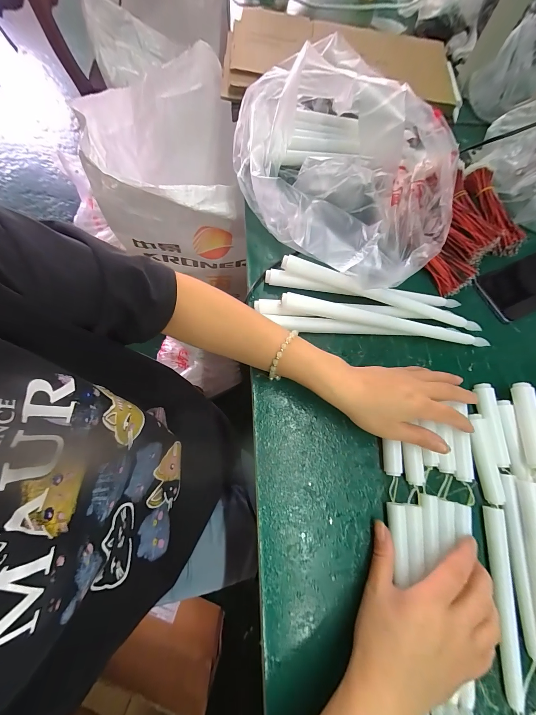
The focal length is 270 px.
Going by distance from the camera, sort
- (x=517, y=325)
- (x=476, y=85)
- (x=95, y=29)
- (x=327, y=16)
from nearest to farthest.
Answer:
1. (x=517, y=325)
2. (x=476, y=85)
3. (x=327, y=16)
4. (x=95, y=29)

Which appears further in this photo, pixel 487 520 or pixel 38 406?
pixel 487 520

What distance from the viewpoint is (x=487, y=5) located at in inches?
17.60

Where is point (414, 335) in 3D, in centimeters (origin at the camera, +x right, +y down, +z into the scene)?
(17.9, -2.7, 33.1)

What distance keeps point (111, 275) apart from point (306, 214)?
21.7 cm

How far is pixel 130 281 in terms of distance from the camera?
0.740 feet

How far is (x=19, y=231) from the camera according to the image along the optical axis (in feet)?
0.570

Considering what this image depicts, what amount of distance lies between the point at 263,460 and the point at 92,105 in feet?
1.942

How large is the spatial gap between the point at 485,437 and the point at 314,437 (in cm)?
18.1

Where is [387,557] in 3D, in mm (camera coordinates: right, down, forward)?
(107, 179, 242)

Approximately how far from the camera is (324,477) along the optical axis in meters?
0.279

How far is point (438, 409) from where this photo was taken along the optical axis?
25.9cm

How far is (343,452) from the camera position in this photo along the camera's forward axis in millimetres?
289

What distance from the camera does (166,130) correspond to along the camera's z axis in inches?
21.54

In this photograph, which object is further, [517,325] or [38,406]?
[517,325]

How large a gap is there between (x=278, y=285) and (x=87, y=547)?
1.080 ft

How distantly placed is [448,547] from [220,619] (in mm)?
859

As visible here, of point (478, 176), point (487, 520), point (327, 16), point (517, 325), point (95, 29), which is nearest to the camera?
point (487, 520)

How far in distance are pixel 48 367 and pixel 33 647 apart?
7.12 inches

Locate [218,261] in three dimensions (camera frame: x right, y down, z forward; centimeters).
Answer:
(-11.1, -21.7, 61.4)

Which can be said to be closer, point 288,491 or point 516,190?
point 288,491

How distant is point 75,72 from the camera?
1.145m

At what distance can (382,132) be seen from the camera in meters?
0.349
